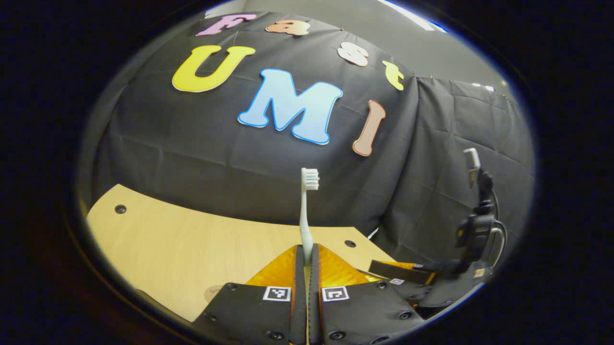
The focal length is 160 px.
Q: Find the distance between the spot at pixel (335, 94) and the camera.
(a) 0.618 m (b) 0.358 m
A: (a)
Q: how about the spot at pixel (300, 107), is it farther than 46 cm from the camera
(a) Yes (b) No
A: (a)
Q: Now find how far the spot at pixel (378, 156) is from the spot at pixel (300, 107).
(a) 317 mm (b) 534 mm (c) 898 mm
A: (b)
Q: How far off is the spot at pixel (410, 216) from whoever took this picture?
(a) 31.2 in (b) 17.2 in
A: (a)
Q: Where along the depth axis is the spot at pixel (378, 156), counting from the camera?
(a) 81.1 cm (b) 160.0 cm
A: (a)
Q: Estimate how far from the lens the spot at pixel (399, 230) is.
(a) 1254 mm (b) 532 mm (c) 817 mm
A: (c)
